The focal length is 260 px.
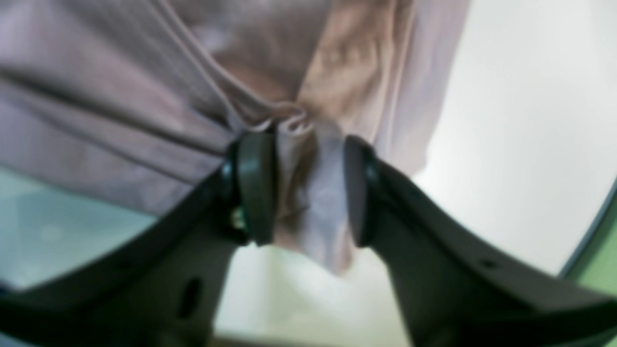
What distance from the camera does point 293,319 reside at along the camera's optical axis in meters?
0.143

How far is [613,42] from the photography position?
136mm

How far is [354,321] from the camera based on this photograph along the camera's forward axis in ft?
0.487

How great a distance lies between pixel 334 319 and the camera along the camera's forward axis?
14.6 centimetres

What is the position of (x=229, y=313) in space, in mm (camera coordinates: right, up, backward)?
(-41, -73, -137)

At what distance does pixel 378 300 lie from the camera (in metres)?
0.149

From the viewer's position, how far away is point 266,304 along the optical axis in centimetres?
13.8

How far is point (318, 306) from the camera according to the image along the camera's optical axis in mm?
142

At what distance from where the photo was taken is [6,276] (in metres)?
0.117

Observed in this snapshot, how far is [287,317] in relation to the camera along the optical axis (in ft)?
0.466
